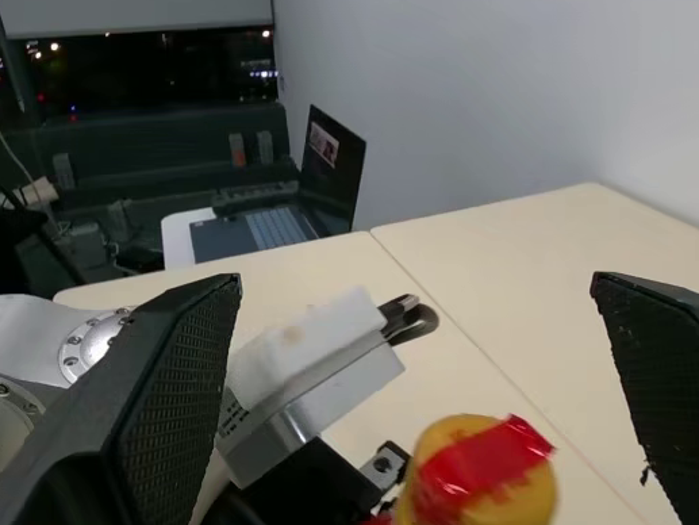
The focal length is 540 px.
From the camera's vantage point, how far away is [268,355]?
0.119 metres

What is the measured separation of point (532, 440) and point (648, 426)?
0.032 m

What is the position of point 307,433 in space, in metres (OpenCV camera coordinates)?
(-0.009, 0.038, 0.119)

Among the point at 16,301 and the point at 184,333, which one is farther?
the point at 16,301

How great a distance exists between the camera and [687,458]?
2.99 inches

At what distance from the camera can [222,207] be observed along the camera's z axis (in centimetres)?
103.4

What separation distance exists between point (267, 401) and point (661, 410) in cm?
7.6

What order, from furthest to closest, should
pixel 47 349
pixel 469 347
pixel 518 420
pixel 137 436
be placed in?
pixel 469 347
pixel 47 349
pixel 518 420
pixel 137 436

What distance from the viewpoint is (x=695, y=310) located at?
0.243ft

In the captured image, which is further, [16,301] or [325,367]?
[16,301]

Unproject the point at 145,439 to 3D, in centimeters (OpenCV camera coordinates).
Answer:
(-2.5, 2.1, 6.6)

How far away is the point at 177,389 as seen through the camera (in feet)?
0.244

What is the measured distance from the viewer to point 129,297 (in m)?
0.587

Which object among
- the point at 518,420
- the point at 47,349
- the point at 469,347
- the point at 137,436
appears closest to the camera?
the point at 137,436

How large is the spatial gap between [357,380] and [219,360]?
0.043 meters

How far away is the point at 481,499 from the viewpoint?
102mm

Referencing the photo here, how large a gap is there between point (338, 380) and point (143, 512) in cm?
6.3

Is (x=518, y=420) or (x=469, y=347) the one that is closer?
(x=518, y=420)

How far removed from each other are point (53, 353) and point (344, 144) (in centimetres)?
72.6

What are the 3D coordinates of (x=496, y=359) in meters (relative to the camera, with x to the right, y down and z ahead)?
(0.127, 0.083, 0.458)

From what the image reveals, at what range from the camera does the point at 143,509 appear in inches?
2.58

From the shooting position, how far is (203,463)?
8.5 centimetres
